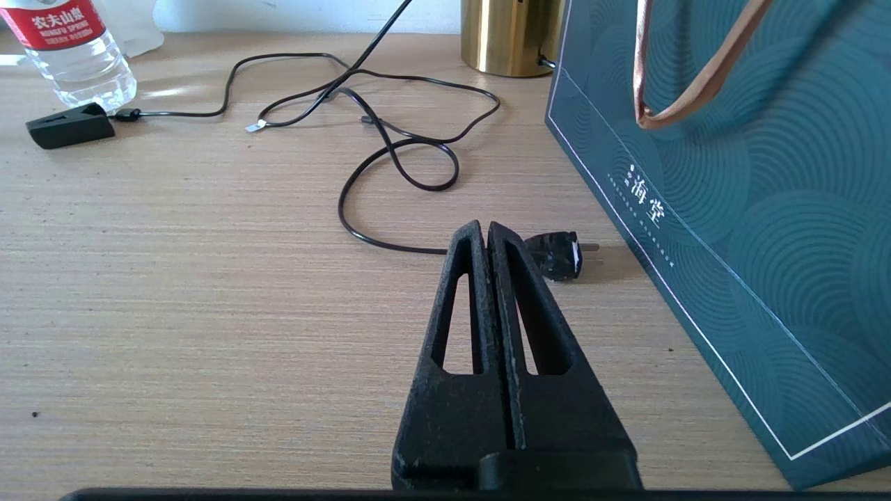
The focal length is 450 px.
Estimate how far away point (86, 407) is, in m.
0.236
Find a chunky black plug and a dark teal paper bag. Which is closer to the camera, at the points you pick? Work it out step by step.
Chunky black plug: pixel (557, 255), depth ≈ 28.1 cm
Dark teal paper bag: pixel (737, 209), depth ≈ 20.7 cm
Comparison: 20.7 < 28.1
Closer: dark teal paper bag
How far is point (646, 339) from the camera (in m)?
0.261
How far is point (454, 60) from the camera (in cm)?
49.6
